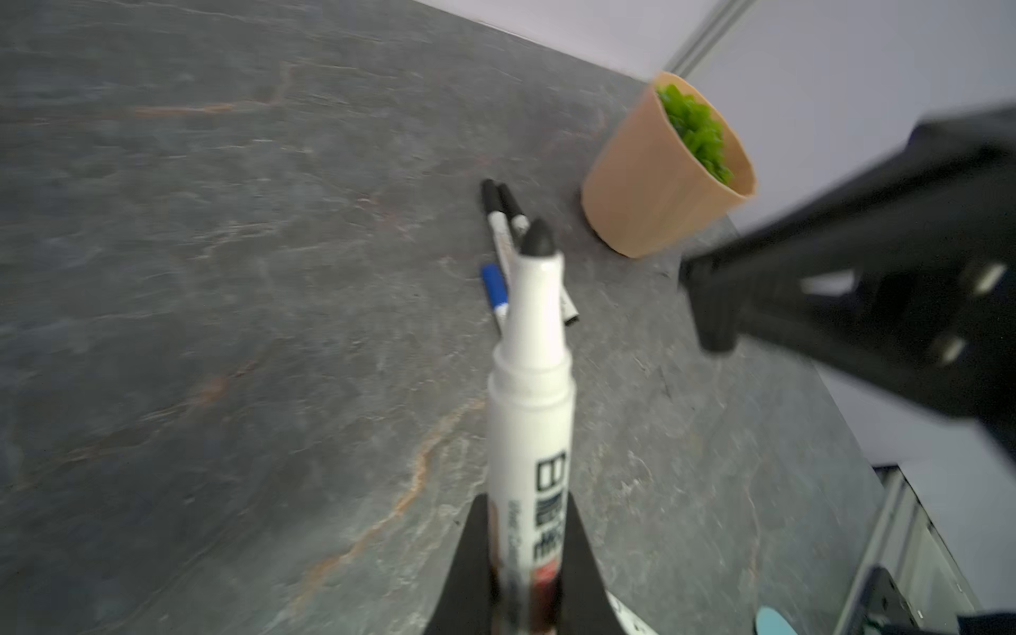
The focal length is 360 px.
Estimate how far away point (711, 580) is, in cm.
28.4
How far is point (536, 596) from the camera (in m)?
0.063
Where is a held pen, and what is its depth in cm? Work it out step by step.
Pixel: (531, 385)
Endpoints: (489, 426), (573, 428)
Apparent span = √((573 - 489)² + (428 - 426)²) = 84 px
Real span ≈ 1.3 cm
Distance = focal length × real span / apparent span = 360 × 1.3 / 84 = 5.6 cm
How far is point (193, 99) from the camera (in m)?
0.230
